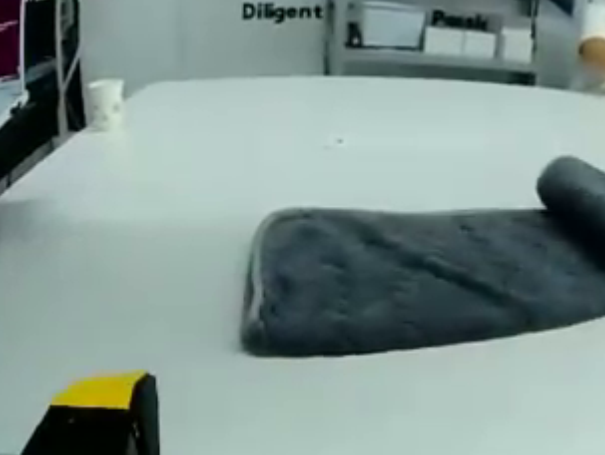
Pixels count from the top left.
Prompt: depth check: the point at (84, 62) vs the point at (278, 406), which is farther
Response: The point at (84, 62).

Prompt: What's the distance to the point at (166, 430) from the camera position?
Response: About 20.8 centimetres.

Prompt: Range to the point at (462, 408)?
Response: About 21.2 centimetres.

